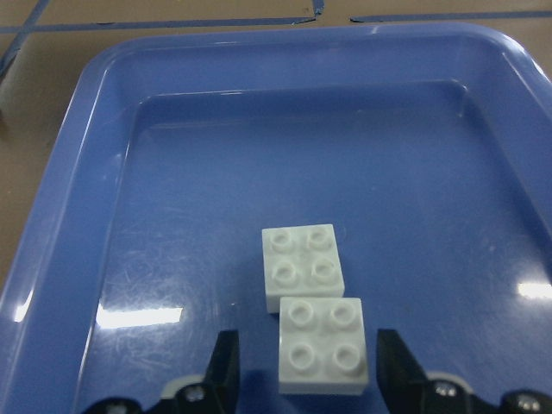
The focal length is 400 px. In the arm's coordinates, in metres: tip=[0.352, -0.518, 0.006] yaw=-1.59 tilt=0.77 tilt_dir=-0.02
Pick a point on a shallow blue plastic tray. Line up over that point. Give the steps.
Shallow blue plastic tray: pixel (53, 241)
Where the gripper would land: (308, 354)
Gap right in the image ≈ -0.106 m
Gap up in the image ≈ 0.040 m
Image right, in the arm's axes = (cos(yaw), sin(yaw)) = (cos(-1.59), sin(-1.59)) = (-0.019, -1.000)
Image up, in the arm's axes = (-sin(yaw), cos(yaw)) = (1.000, -0.019)
Move = gap right × image right + gap up × image up = -0.106 × (-0.019, -1.000) + 0.040 × (1.000, -0.019) = (0.042, 0.105) m
Goal = tip + move = (0.352, -0.518) + (0.042, 0.105) = (0.394, -0.413) m
Length of the move = √(0.042² + 0.105²) = 0.113 m
Lined up to begin with (within 0.02 m)? 0.113 ≥ 0.02, so no
